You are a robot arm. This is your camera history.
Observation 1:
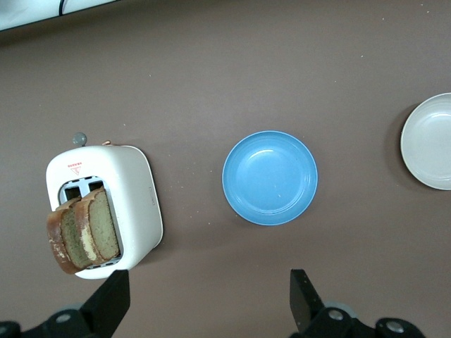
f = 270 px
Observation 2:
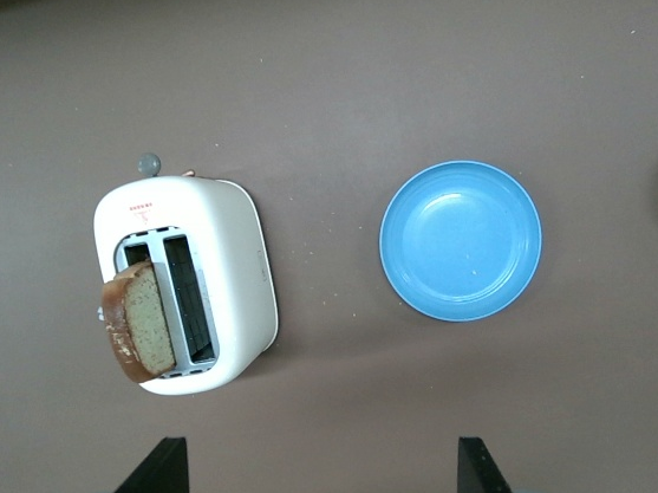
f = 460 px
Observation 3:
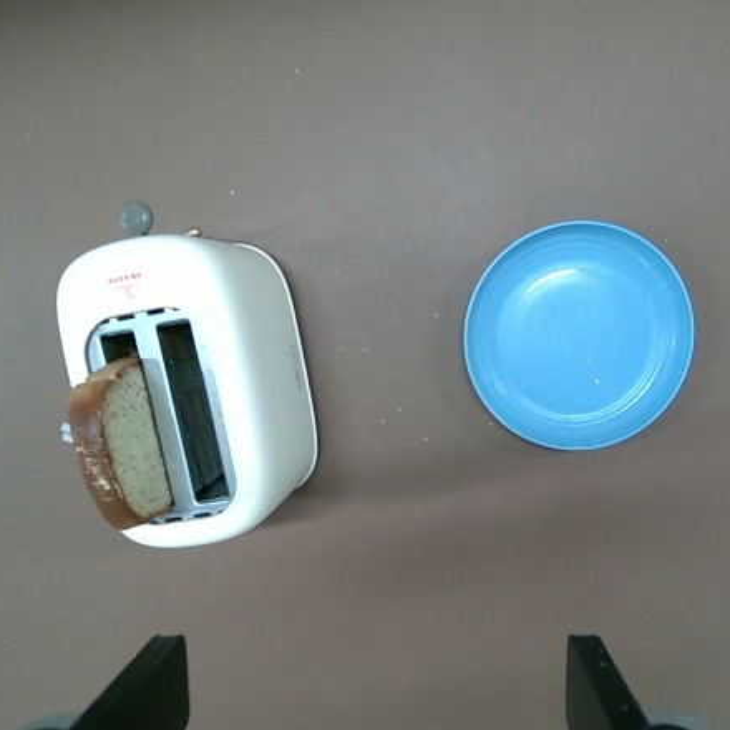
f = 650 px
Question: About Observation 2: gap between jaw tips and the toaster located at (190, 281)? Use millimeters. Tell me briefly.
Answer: About 370 mm from the toaster located at (190, 281).

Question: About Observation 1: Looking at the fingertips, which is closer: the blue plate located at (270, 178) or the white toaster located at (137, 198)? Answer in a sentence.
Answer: The answer is the white toaster.

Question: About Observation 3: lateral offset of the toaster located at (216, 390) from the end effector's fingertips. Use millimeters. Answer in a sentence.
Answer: I'd say 132 mm left.

